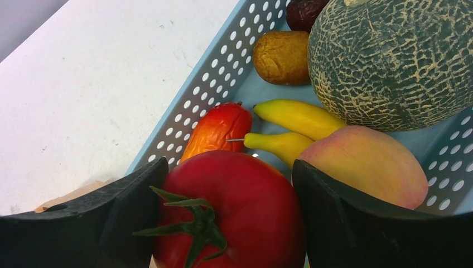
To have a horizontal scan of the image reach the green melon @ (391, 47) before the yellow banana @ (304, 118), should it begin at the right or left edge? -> right
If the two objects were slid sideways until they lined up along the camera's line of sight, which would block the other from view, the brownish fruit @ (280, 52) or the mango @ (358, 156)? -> the mango
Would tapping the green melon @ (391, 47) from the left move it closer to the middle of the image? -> no
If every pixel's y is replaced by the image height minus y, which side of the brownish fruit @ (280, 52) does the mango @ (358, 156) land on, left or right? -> right
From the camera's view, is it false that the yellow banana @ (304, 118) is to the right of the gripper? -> no
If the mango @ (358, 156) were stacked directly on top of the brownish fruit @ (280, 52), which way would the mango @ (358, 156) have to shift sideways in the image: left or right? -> left
